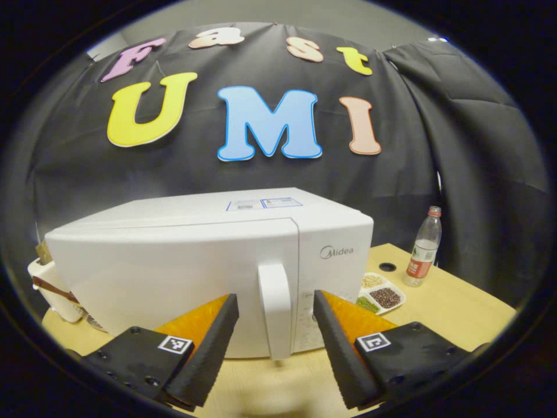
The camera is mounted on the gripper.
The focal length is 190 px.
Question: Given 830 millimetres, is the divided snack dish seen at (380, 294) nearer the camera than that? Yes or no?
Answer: Yes

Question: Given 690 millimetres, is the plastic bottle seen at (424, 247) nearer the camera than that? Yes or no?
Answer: Yes

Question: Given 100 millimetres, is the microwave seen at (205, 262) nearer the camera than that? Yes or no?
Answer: No

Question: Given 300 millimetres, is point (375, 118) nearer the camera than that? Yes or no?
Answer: No

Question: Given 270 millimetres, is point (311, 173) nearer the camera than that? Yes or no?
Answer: No

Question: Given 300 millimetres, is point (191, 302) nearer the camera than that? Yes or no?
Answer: Yes

